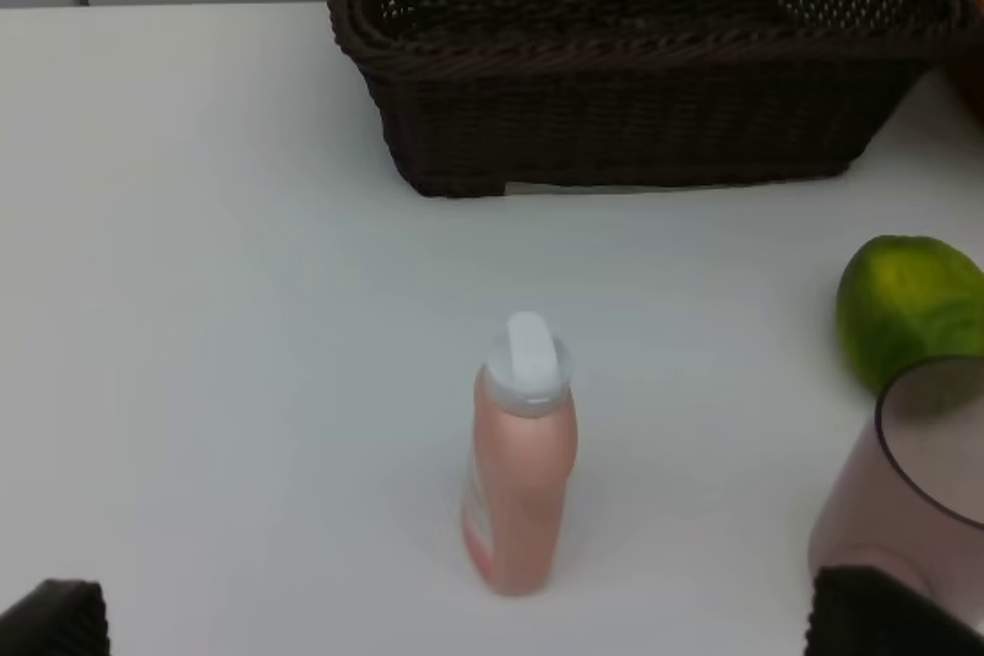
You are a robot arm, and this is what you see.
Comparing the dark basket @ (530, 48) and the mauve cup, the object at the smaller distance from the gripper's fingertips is the mauve cup.
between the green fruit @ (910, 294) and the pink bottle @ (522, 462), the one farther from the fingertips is the green fruit.
